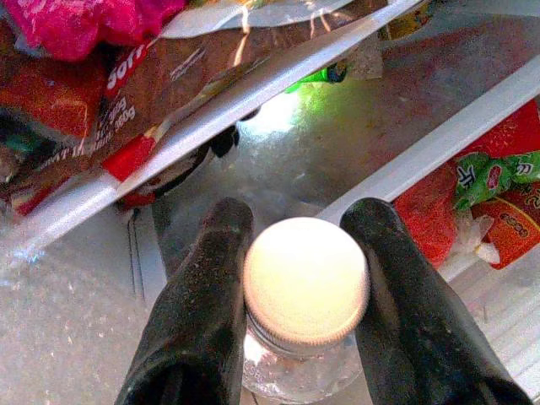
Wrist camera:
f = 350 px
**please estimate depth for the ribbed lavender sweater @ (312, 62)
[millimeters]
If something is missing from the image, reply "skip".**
skip

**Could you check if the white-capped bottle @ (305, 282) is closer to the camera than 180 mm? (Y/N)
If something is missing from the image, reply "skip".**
Y

